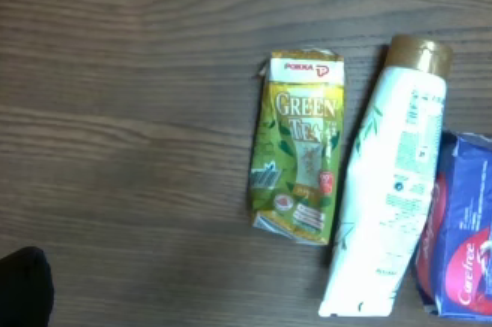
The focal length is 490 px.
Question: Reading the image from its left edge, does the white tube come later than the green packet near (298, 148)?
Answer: Yes.

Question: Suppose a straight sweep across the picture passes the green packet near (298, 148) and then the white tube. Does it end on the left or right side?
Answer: Right.

